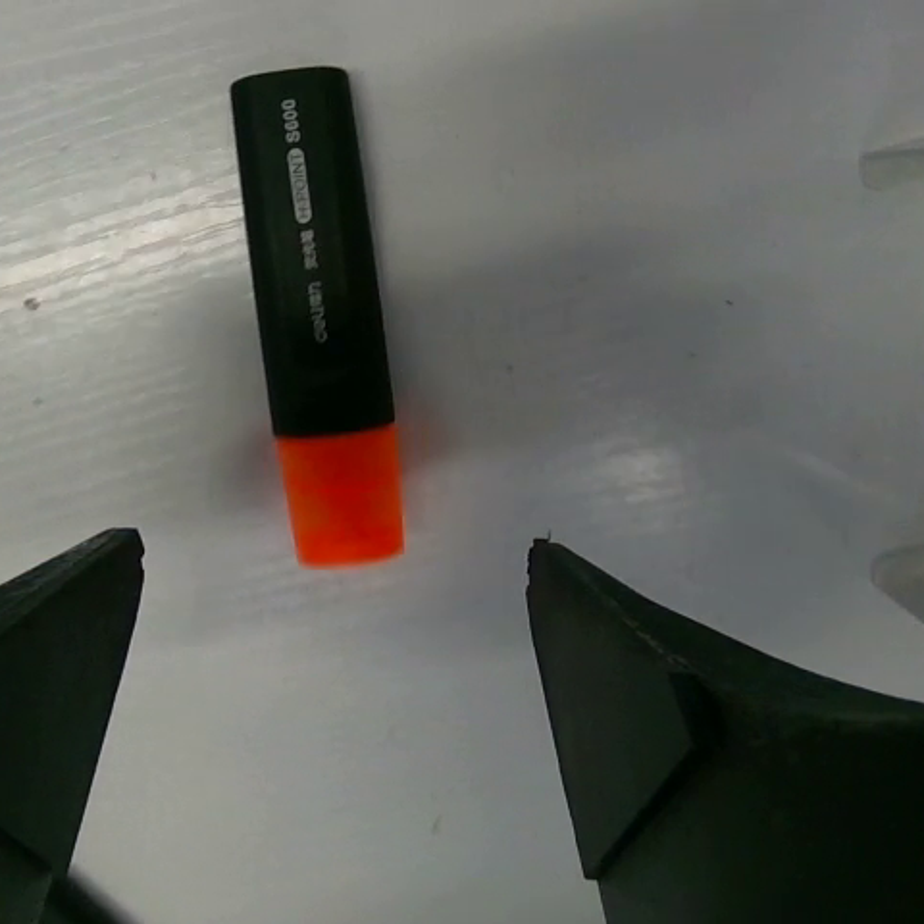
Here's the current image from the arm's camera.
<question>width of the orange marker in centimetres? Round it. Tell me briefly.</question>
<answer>A grasp on the orange marker requires a jaw opening of about 3 centimeters.</answer>
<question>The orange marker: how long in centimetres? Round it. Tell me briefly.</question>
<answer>The physical length of the orange marker comes to roughly 10 centimeters.</answer>
